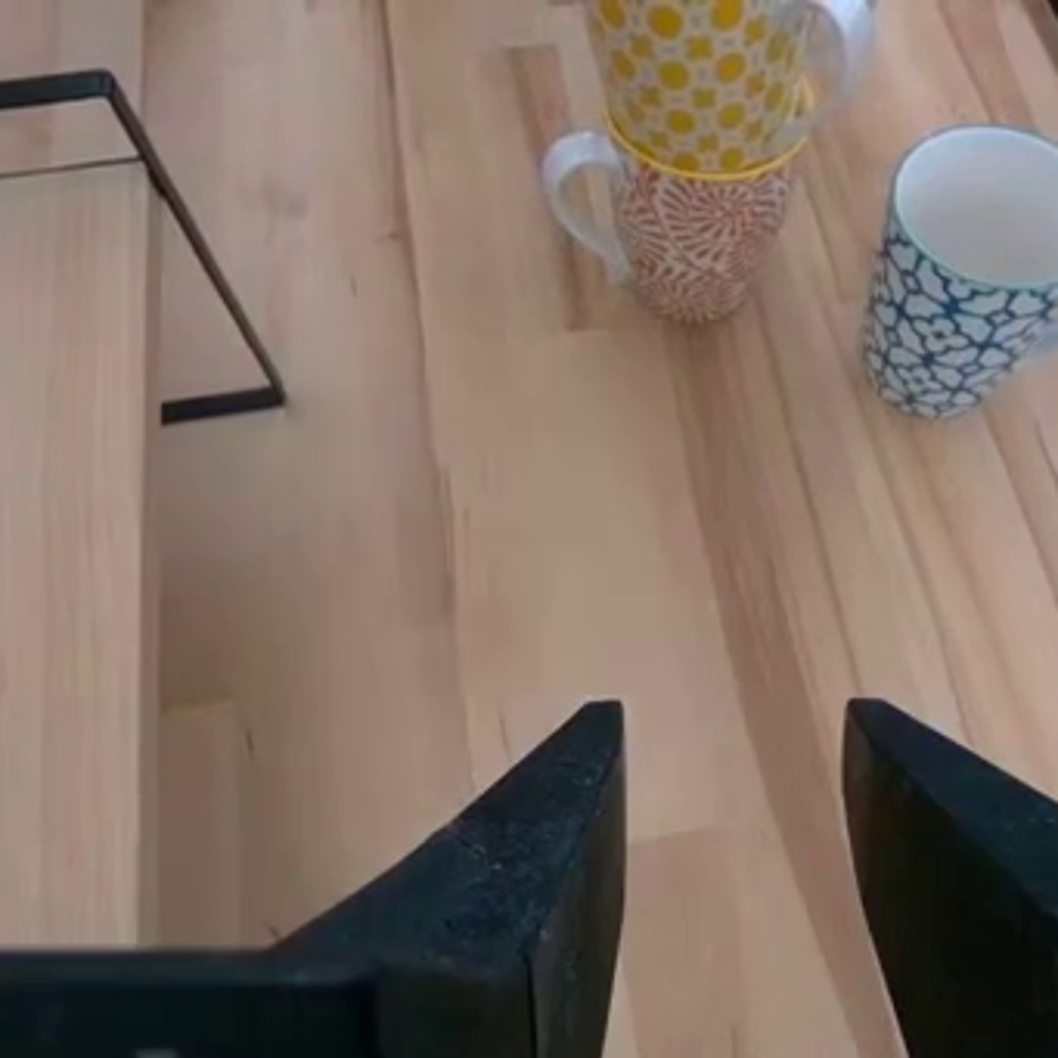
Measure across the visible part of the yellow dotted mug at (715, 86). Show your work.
Actual span ≈ 9.0 cm
Endpoints: (606, 86), (851, 86)
Span in pixels = 851 - 606 = 245 px
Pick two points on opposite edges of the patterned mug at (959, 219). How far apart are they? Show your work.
Actual span ≈ 9.6 cm
Endpoints: (918, 143), (1031, 354)
Span in pixels = √((1031 - 918)² + (354 - 143)²) = 239 px
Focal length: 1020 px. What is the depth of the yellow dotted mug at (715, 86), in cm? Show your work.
Depth = focal length × actual span / span in pixels = 1020 × 9.0 / 245 = 37.5 cm
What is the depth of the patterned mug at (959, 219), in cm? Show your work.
Depth = focal length × actual span / span in pixels = 1020 × 9.6 / 239 = 41.0 cm
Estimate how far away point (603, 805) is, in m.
0.083
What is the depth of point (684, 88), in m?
0.364
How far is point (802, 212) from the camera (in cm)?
53.1
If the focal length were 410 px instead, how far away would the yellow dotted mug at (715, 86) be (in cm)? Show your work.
Depth = focal length × actual span / span in pixels = 410 × 9.0 / 245 = 15.1 cm
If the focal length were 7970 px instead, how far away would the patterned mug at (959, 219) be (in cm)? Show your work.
Depth = focal length × actual span / span in pixels = 7970 × 9.6 / 239 = 320.1 cm
